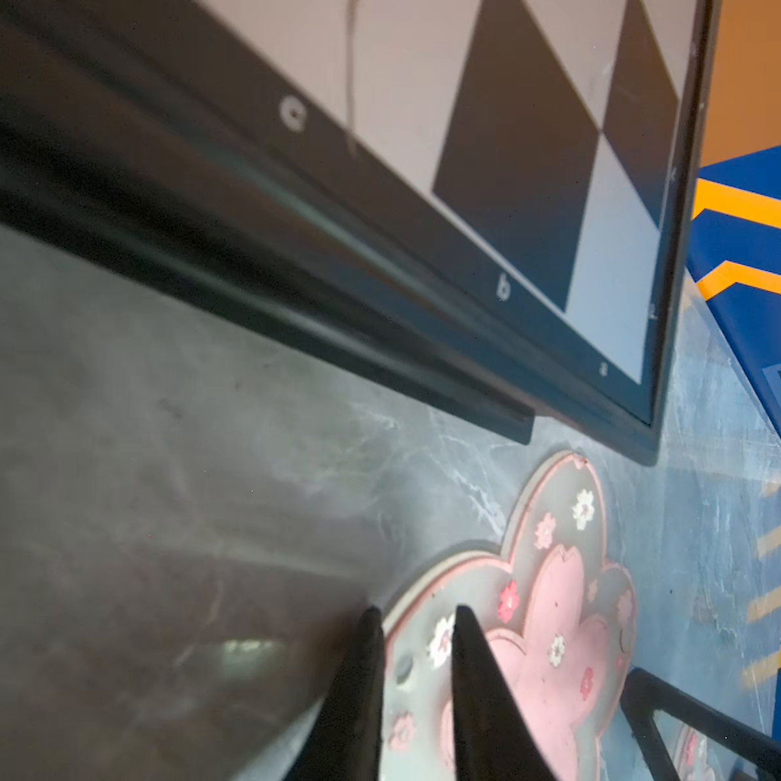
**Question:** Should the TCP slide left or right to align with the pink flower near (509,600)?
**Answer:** Right.

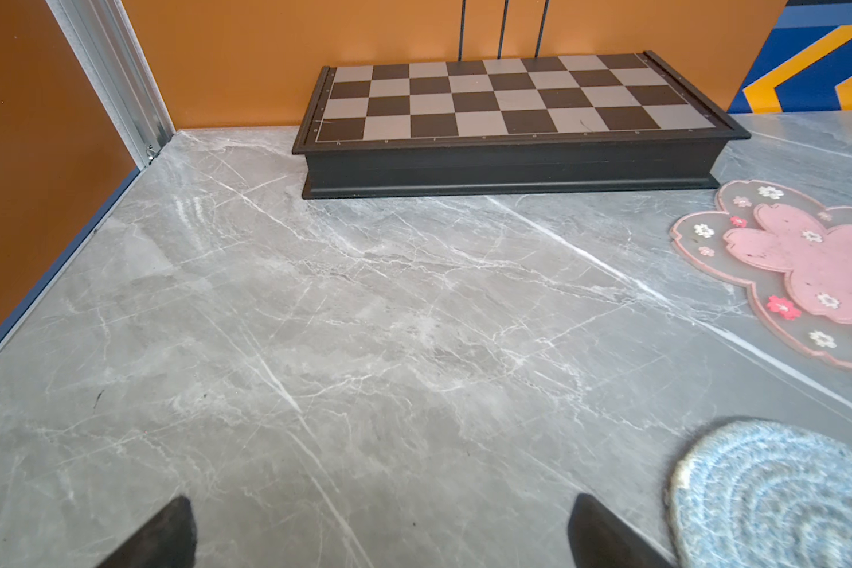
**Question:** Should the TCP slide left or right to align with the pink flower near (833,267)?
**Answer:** Right.

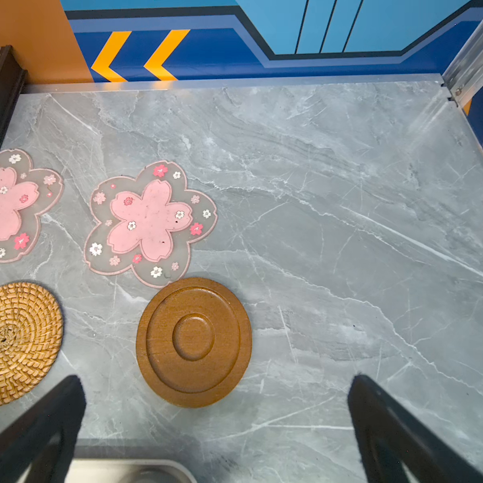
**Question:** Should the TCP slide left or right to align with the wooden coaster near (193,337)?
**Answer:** Left.

